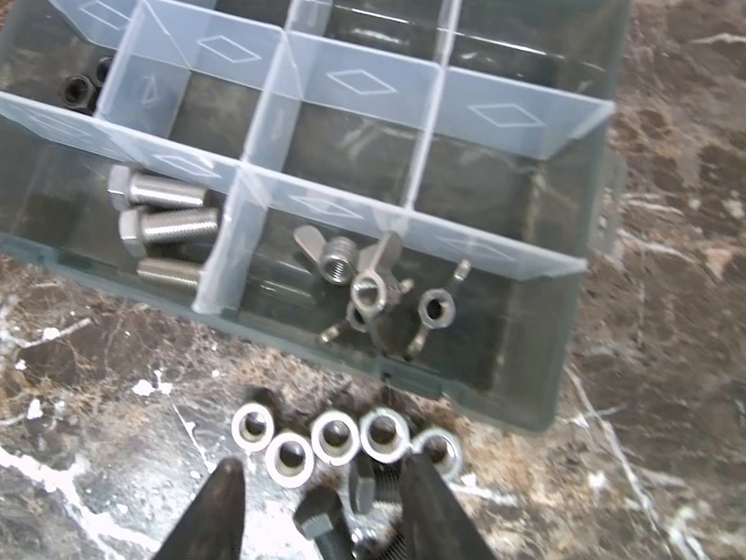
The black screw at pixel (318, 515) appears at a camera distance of 17.2cm.
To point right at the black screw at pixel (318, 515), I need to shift 0.1cm left and 8.7cm down.
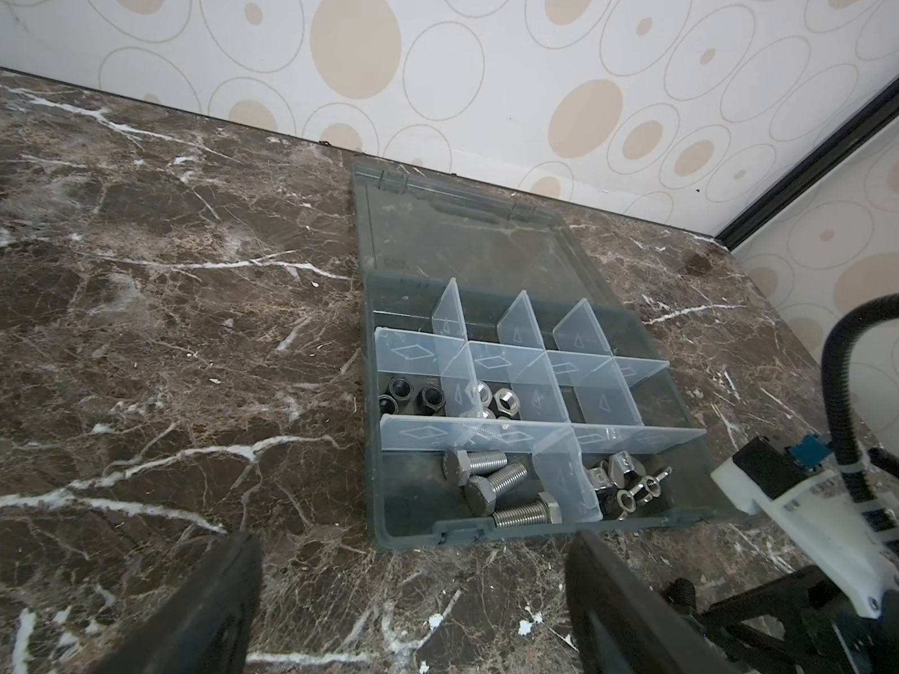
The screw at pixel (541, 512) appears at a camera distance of 27.8cm.
